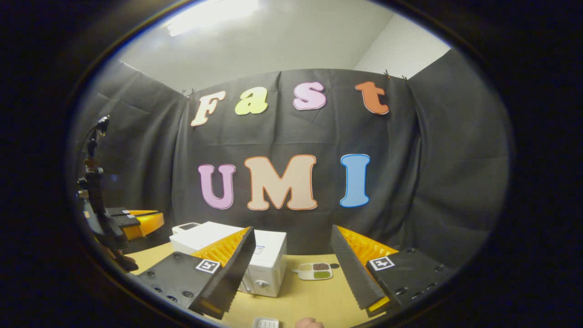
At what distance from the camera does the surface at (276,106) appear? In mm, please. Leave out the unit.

790

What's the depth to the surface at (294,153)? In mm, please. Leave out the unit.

744

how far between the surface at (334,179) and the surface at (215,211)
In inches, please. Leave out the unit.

28.4

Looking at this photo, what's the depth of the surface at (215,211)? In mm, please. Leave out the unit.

765

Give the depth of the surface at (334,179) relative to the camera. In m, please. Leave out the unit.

0.703

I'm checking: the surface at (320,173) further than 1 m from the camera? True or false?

false

